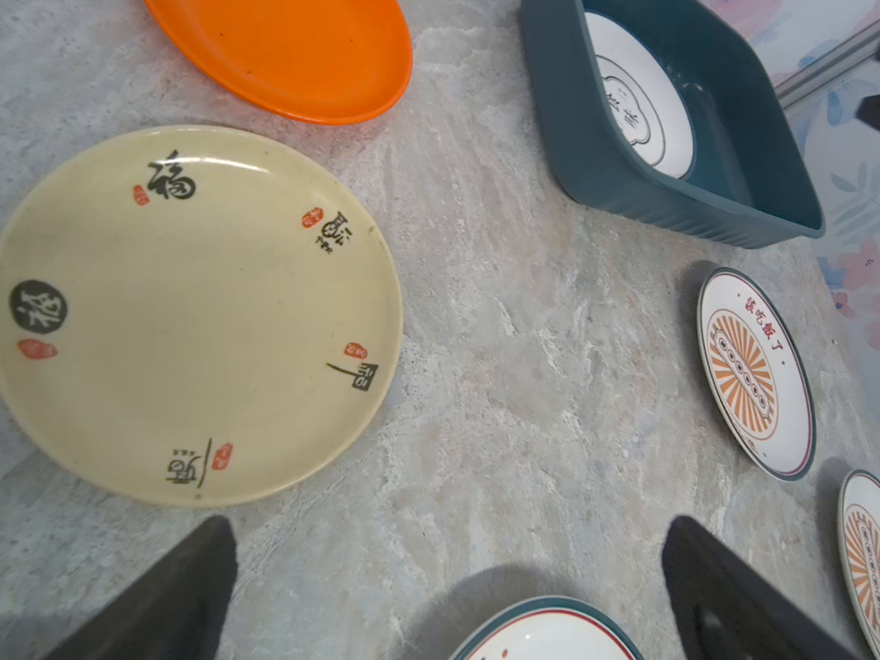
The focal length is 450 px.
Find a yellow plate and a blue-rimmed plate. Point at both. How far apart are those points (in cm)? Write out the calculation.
Yellow plate: pixel (192, 301), depth ≈ 19.5 cm
Blue-rimmed plate: pixel (551, 634), depth ≈ 22.0 cm
Offset in the image plane ≈ 22.4 cm
Depth offset = 22.0 − 19.5 = 2.5 cm
Total distance = √(offset in the image plane² + depth offset²) = √(22.4² + 2.5²) = 22.5 cm
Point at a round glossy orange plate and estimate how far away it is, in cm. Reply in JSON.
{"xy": [271, 1], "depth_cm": 26.7}
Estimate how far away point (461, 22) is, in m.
0.363
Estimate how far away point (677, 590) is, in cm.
9.0
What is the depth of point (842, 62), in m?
0.654
